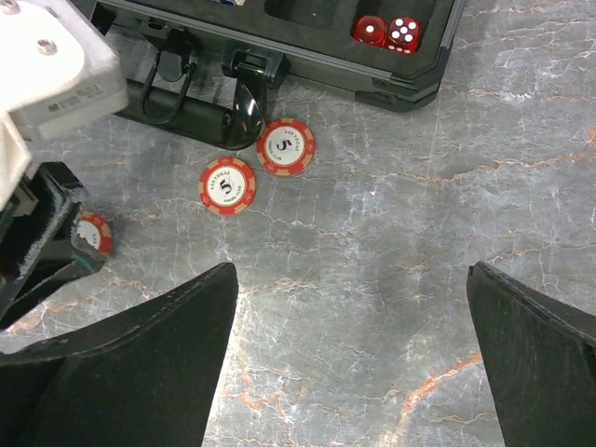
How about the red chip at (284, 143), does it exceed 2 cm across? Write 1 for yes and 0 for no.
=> 1
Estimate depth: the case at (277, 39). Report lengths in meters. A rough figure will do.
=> The depth is 0.23 m.
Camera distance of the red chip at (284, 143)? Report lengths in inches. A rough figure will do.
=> I'd estimate 11 in.
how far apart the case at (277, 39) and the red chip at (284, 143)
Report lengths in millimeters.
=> Close to 68 mm.
